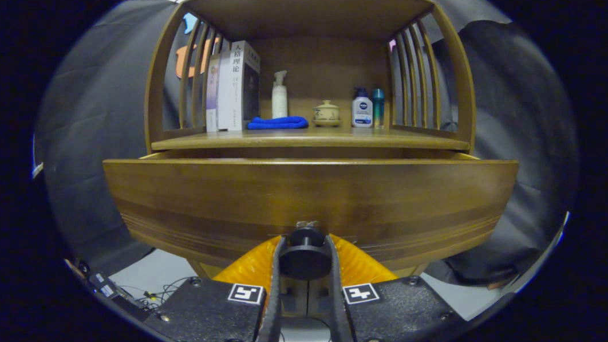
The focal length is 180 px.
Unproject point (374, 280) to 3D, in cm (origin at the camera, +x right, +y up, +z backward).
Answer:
(3.5, -6.5, -7.3)

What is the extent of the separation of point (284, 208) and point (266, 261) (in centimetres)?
4.9

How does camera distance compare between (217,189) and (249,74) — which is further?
(249,74)

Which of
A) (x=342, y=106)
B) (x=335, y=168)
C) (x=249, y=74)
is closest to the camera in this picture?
(x=335, y=168)

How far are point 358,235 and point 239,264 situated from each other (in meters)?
0.100

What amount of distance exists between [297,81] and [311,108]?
0.423 feet

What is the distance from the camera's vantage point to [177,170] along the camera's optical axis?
129 mm

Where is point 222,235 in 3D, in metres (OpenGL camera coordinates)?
(-0.074, -0.067, -0.147)

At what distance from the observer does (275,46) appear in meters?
0.524

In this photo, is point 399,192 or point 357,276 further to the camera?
point 399,192

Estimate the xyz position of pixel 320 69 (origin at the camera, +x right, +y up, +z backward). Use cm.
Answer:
(6.0, 42.3, -57.5)

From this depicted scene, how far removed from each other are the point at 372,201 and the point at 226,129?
419mm

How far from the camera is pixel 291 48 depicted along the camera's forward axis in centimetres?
53.8

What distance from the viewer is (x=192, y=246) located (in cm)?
15.6

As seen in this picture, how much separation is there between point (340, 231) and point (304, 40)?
679 millimetres

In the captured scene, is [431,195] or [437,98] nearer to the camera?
[431,195]

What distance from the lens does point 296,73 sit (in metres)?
0.583

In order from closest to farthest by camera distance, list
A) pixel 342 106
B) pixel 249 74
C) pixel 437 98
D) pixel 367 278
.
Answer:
pixel 367 278, pixel 437 98, pixel 249 74, pixel 342 106

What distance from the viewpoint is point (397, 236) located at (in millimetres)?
145

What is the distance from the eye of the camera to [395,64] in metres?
0.447

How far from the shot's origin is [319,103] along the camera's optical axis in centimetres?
61.9

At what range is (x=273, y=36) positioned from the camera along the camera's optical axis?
17.57 inches

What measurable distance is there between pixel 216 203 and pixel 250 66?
1.580ft
